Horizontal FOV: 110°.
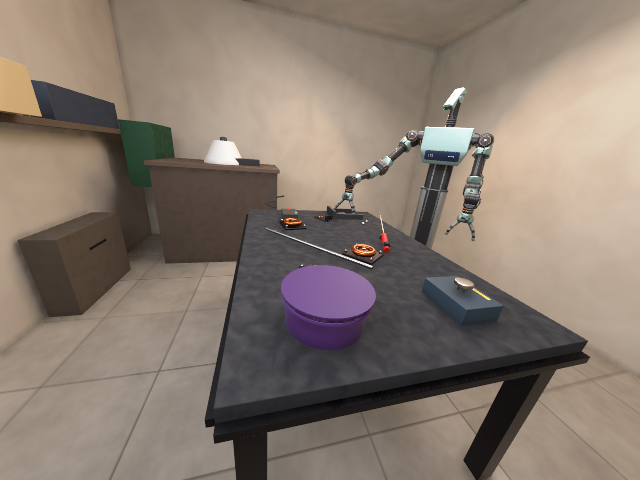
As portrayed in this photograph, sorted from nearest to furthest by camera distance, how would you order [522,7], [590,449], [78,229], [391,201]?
[590,449] < [78,229] < [522,7] < [391,201]

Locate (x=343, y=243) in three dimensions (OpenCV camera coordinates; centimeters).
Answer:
(12.7, 1.9, 122.5)

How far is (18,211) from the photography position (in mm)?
1341

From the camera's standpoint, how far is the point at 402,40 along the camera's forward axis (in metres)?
2.871

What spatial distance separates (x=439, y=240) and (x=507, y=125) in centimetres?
141.4

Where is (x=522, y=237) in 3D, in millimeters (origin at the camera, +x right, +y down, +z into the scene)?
(1851, -23, 2074)

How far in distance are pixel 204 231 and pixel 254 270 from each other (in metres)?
1.673

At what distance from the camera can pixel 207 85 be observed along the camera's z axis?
2.568 m

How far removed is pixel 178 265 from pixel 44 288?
90.4cm

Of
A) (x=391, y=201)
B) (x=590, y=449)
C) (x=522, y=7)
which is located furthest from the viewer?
(x=391, y=201)

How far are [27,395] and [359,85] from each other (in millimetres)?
3806

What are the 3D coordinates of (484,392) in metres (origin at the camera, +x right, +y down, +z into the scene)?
(0.914, 0.848, 1.261)

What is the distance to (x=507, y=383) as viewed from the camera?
30.85 inches

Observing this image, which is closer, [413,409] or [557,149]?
[413,409]

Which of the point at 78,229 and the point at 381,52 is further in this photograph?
the point at 381,52

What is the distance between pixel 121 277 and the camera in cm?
198.9

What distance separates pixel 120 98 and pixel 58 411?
2736 mm

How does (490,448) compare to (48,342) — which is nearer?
(490,448)

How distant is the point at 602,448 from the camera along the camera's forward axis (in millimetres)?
1047

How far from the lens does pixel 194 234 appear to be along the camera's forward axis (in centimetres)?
225.5

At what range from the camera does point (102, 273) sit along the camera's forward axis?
1.751 m

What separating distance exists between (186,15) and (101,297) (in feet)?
9.245

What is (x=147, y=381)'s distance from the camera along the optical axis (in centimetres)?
116.2
